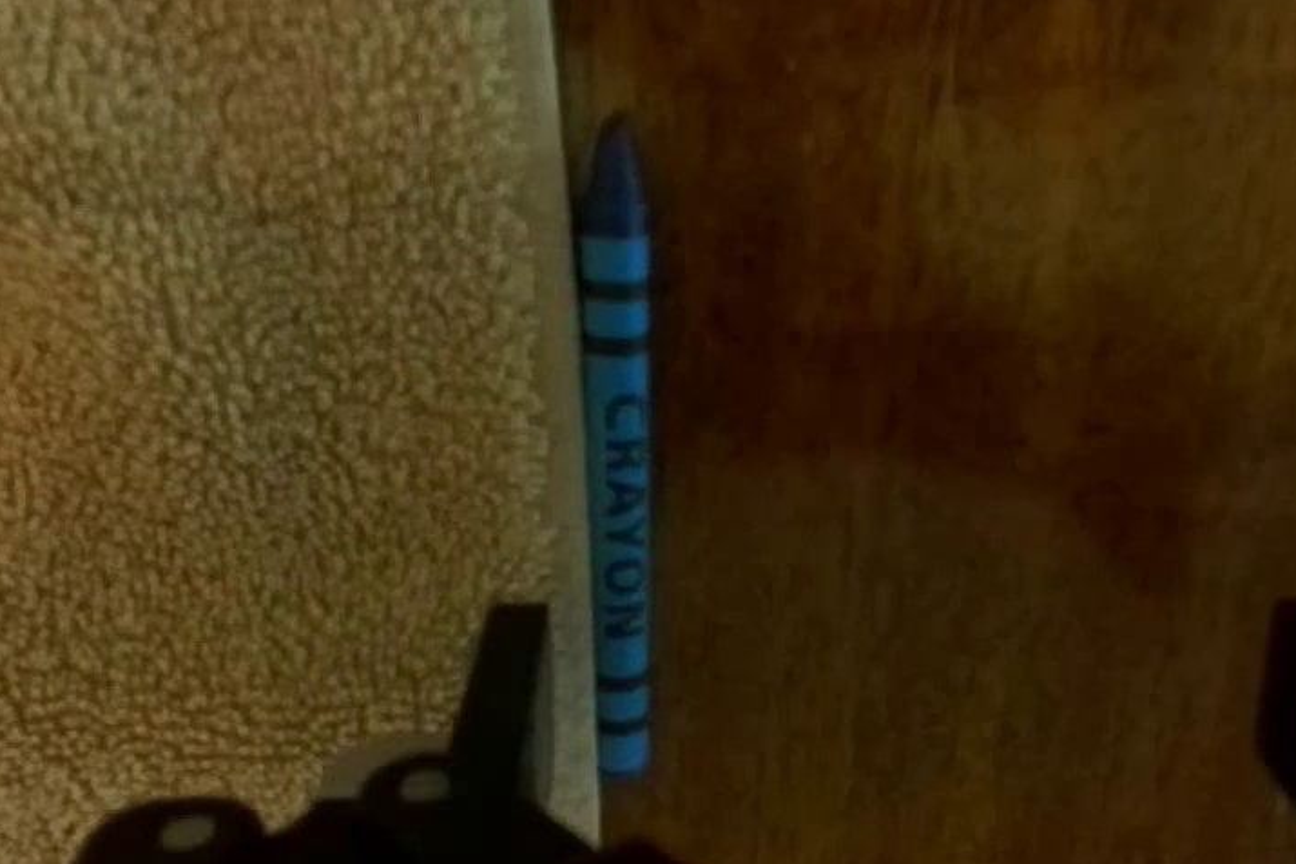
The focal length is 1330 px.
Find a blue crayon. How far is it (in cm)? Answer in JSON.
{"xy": [611, 214], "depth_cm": 15.5}
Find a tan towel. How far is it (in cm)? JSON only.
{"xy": [31, 232], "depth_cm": 15.7}
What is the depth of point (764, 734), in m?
0.183
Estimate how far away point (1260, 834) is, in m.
0.189
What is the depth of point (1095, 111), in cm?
15.2
